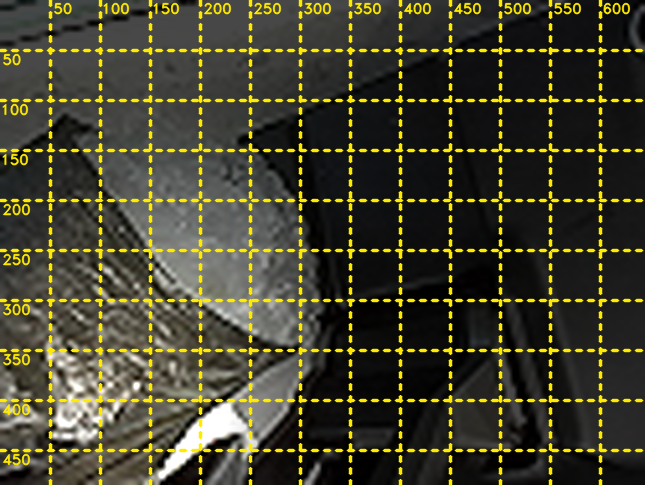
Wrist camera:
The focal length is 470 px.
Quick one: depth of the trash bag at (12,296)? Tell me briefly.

0.276 m.

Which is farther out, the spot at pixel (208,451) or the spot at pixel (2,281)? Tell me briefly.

Farther: the spot at pixel (2,281)

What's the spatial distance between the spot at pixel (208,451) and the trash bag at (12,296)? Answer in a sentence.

My estimate is 0.231 m.

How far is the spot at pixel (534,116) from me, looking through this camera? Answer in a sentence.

Its depth is about 0.404 m.

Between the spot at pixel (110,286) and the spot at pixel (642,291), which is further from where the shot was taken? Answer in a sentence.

The farther one is the spot at pixel (642,291).

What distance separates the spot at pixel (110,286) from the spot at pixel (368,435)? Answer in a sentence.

That's roughly 0.197 m.

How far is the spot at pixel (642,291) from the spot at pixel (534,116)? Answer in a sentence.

It comes to 0.174 m.

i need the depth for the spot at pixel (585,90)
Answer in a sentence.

That's 0.385 m.

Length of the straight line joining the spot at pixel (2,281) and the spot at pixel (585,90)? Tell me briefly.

approx 0.449 m

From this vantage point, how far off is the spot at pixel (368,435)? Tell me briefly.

Depth: 0.323 m.

